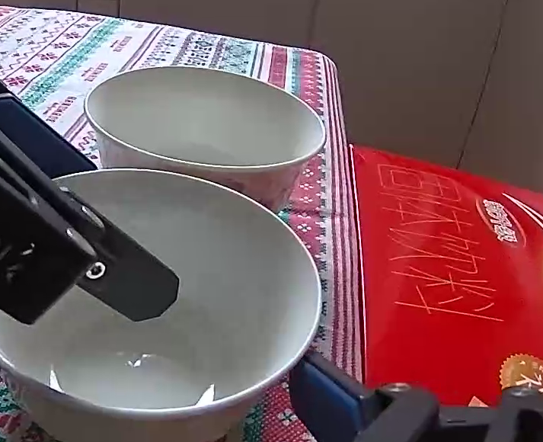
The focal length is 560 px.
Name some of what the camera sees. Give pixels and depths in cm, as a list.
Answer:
- red box (542, 310): 29.0 cm

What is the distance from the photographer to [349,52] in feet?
3.549

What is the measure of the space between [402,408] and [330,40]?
105.2 centimetres

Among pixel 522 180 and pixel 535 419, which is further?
pixel 522 180

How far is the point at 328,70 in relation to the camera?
501 mm

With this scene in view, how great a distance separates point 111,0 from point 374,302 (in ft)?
3.124

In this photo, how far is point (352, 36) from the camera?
1.063m

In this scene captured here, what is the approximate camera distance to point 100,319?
0.172 meters

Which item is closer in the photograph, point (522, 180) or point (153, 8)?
point (522, 180)

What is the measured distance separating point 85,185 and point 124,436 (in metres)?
0.095

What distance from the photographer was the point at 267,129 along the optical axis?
0.954 feet

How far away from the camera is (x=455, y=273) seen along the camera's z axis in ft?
0.988

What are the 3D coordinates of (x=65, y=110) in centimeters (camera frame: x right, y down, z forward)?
(-13.3, -7.4, 34.9)

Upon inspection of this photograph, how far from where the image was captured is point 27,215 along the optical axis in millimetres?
93

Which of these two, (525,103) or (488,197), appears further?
(525,103)

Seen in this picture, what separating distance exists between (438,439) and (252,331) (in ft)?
0.275

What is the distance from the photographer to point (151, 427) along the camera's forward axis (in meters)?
0.111

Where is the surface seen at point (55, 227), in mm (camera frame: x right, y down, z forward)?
(-40, 1, 99)
